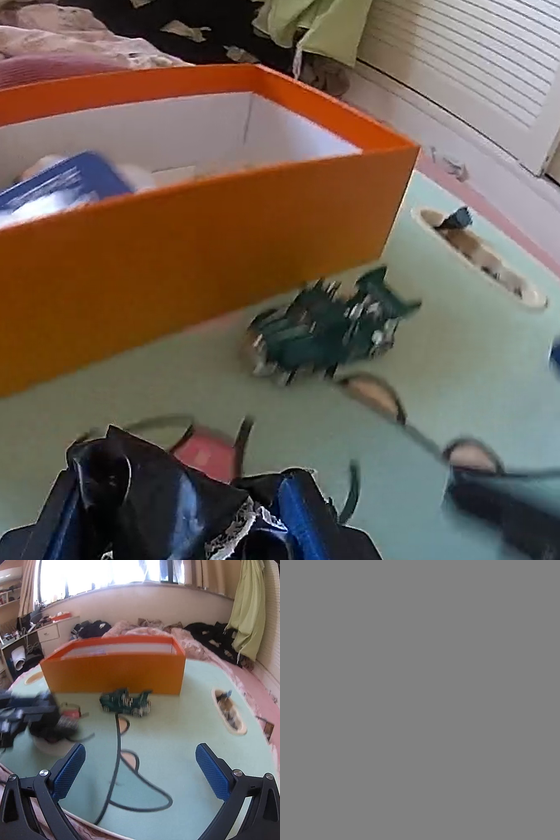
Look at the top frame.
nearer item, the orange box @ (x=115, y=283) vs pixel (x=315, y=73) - the orange box @ (x=115, y=283)
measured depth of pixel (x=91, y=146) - 26 centimetres
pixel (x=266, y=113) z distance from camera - 31 centimetres
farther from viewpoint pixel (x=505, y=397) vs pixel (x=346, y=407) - pixel (x=505, y=397)
